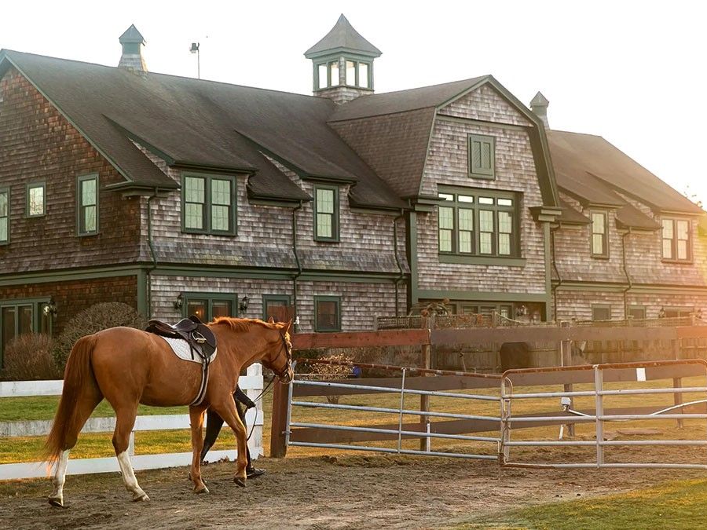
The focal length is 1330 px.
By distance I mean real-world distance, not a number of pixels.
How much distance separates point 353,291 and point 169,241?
663cm

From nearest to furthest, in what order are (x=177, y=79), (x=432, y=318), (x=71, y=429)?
(x=71, y=429), (x=432, y=318), (x=177, y=79)

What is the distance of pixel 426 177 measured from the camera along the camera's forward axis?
40.5m

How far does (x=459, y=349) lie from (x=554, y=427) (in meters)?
12.8

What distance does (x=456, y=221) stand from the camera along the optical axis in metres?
41.6

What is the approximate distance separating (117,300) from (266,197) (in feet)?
16.6

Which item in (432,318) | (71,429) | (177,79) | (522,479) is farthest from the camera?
(177,79)

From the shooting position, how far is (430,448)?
60.6 feet

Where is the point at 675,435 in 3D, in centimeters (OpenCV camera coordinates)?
(519, 275, 2152)

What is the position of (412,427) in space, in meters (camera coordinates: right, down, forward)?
(0.83, 2.30, 18.83)

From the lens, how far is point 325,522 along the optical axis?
11.6 metres

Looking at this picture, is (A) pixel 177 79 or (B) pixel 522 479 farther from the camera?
(A) pixel 177 79

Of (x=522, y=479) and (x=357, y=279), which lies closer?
(x=522, y=479)

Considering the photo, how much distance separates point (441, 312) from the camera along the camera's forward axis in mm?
39205

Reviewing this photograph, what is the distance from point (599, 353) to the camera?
39.4 m

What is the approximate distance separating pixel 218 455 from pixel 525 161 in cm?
2853

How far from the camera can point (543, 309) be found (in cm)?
4417

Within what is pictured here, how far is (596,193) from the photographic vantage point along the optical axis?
4787 cm

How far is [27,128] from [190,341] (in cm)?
2435

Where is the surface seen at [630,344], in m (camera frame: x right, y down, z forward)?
(8.34, 2.39, 40.18)

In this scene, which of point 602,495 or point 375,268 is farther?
point 375,268

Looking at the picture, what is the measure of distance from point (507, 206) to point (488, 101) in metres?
3.49

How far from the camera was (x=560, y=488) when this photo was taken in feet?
46.4
